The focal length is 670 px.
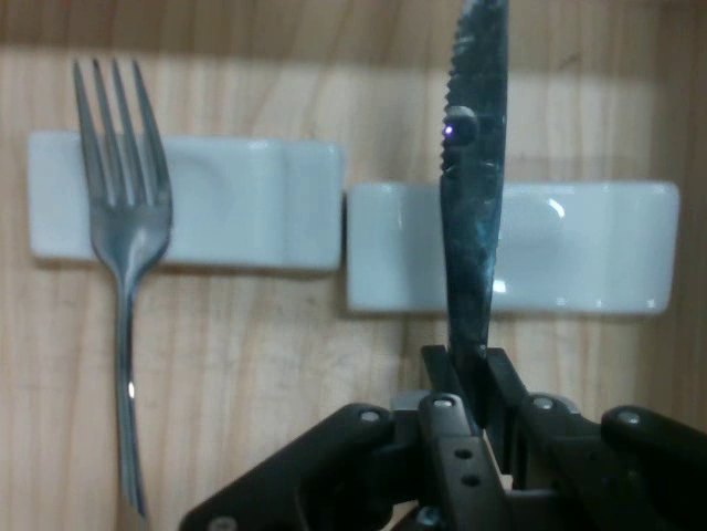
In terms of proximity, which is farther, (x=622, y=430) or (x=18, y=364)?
(x=18, y=364)

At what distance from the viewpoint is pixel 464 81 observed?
0.550ft

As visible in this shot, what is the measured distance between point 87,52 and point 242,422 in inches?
6.01

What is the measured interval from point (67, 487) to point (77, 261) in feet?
0.276

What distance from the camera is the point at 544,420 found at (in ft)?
0.427

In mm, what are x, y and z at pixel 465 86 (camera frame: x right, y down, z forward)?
(28, -45, 168)

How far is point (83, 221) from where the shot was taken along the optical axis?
239mm

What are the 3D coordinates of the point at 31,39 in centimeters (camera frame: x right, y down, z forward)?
(-12.4, -8.7, 26.0)

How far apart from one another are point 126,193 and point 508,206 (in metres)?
0.133

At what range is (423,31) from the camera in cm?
25.4

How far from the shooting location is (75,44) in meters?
0.259

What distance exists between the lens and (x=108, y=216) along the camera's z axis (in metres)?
0.237

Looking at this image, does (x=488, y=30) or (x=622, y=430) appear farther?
(x=488, y=30)

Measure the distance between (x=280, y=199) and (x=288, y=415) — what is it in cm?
8.0

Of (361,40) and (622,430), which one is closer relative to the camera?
(622,430)

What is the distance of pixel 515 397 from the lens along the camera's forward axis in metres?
0.147

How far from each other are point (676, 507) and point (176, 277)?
0.186 m

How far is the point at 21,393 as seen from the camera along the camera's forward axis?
0.832 feet

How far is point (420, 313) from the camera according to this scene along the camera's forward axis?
249 millimetres

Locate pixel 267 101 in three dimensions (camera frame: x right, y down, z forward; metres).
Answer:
(-0.033, -0.062, 0.256)

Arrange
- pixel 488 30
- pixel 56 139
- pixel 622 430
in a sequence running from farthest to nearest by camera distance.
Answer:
pixel 56 139, pixel 488 30, pixel 622 430

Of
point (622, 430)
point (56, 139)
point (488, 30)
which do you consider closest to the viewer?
point (622, 430)

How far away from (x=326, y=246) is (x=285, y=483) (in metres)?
0.134
